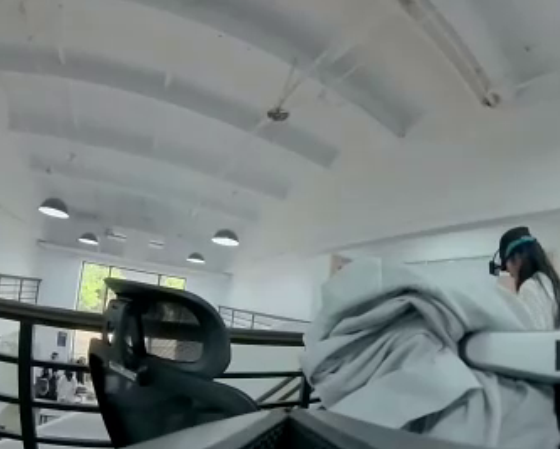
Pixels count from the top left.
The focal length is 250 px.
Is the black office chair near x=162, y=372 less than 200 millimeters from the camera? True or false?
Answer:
False.
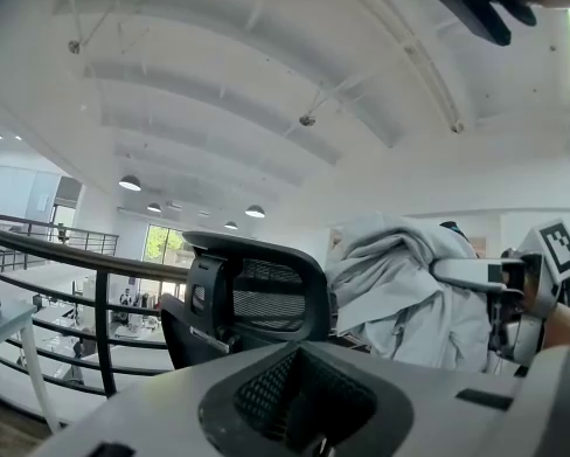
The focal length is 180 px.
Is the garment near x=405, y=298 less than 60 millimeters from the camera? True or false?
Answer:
False.
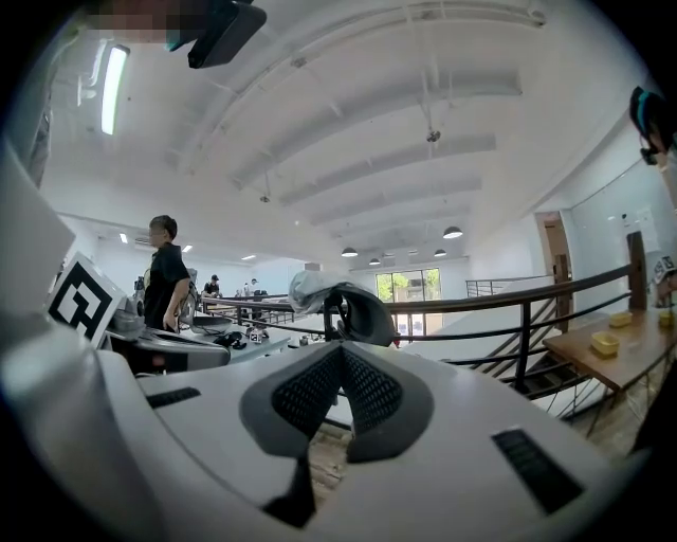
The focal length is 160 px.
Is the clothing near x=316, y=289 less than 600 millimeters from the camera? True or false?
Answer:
True.
